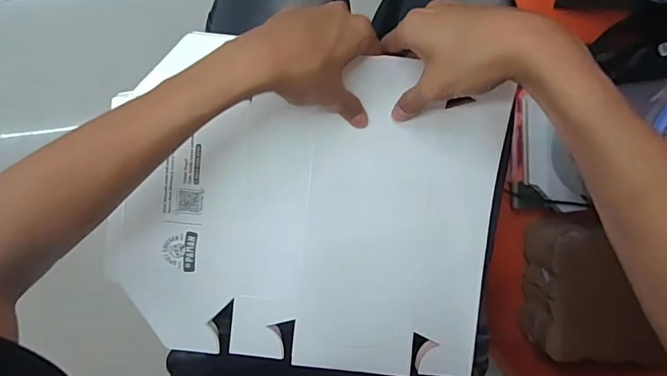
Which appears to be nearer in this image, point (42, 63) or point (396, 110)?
point (396, 110)

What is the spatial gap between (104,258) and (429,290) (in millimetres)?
308

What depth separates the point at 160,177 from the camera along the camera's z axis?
39.6 centimetres

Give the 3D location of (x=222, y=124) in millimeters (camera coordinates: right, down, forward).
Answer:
(-100, -57, 396)

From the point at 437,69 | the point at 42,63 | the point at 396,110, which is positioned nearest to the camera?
the point at 437,69

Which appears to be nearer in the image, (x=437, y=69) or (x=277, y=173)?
(x=437, y=69)

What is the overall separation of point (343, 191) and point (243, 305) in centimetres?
14.2

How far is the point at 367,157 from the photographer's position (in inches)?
16.13

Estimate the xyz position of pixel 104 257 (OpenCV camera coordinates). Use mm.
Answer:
(-215, 66, 403)

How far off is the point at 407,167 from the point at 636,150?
17.9 centimetres

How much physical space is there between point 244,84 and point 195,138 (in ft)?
0.400

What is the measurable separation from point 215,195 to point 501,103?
0.265 metres

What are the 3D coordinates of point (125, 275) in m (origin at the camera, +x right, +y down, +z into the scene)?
(-0.197, 0.083, 0.406)

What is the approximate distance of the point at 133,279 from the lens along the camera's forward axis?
404 mm

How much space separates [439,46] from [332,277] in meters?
0.220

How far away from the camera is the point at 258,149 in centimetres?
40.3

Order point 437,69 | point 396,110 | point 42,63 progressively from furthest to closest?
point 42,63 > point 396,110 > point 437,69

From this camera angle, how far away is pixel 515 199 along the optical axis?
894mm

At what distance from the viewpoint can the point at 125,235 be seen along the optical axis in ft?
1.317

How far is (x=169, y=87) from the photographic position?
0.297m

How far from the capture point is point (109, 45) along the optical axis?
1.350 meters

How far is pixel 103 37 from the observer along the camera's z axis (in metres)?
1.325

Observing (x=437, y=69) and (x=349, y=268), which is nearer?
(x=437, y=69)
